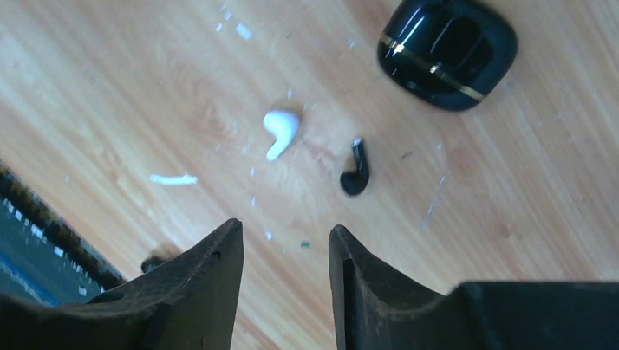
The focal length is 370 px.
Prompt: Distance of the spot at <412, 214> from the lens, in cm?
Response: Approximately 21.6cm.

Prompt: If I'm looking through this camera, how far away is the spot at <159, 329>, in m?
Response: Roughly 0.064m from the viewpoint.

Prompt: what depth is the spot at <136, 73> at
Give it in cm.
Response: Close to 21.1cm.

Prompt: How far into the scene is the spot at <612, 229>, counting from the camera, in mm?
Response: It's roughly 196mm from the lens.

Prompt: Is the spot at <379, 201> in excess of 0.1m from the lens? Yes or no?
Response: Yes.

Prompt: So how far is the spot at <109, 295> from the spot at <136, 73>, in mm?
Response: ~170mm

